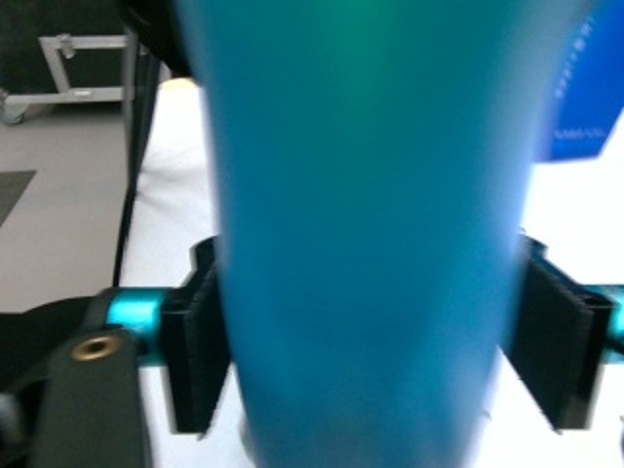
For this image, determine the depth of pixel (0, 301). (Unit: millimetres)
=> 1036 mm or so.
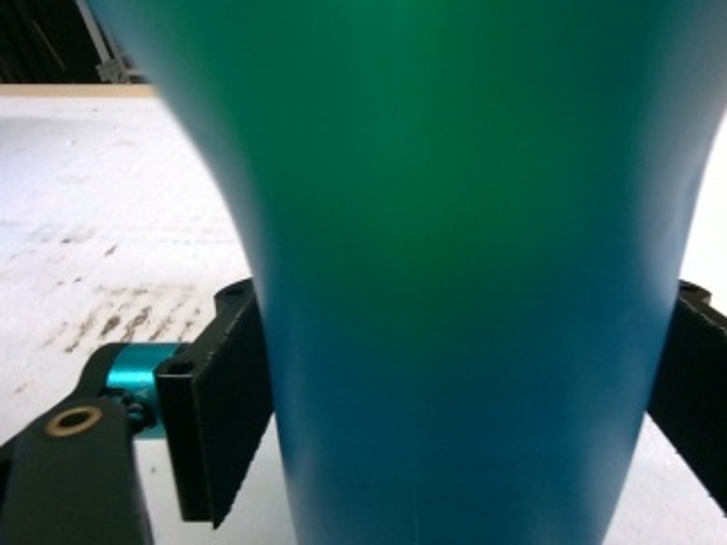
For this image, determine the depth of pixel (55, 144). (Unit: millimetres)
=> 386 mm or so.
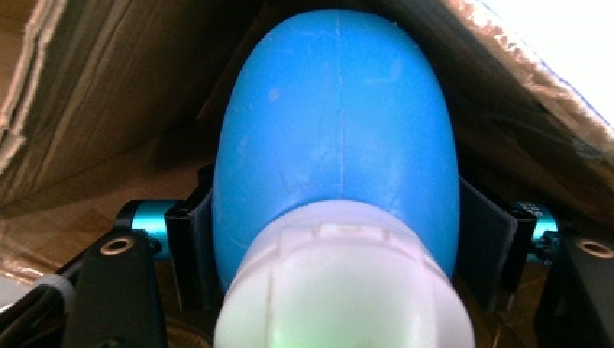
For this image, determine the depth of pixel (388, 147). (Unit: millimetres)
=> 63 mm or so.
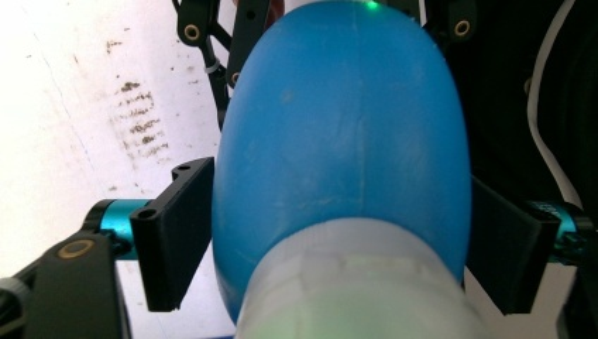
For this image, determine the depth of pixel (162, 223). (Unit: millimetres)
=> 72 mm or so.
